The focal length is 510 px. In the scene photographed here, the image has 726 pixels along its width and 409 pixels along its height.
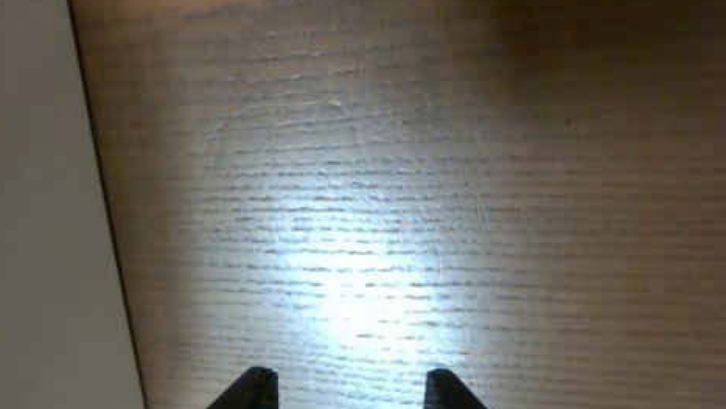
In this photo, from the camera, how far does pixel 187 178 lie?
0.531 feet

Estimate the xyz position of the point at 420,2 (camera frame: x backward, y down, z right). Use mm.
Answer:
(-132, -52, 15)

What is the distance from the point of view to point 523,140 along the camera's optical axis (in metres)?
0.14

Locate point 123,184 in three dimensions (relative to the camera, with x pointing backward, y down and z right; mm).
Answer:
(-166, -7, -80)

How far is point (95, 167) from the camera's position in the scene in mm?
164

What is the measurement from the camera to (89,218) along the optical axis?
162 millimetres

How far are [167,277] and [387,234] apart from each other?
82 mm

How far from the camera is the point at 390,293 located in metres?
0.17

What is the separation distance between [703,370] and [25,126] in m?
0.21

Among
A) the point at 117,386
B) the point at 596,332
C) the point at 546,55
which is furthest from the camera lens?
the point at 117,386

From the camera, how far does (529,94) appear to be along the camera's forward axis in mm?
137

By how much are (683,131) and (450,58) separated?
6.4 cm

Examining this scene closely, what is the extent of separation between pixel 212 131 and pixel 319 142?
3.4 cm

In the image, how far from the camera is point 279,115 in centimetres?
14.9

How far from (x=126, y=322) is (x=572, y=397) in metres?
0.16

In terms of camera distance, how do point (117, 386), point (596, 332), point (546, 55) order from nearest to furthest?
point (546, 55) < point (596, 332) < point (117, 386)

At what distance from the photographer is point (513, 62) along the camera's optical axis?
0.13 metres

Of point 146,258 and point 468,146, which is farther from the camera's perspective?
point 146,258

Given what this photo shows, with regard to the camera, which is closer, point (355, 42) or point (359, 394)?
point (355, 42)

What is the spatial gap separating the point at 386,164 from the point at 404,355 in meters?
0.07

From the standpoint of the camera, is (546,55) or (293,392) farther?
(293,392)

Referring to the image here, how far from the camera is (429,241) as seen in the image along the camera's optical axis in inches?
6.20

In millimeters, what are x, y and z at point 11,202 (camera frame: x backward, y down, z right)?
(-132, 0, -95)
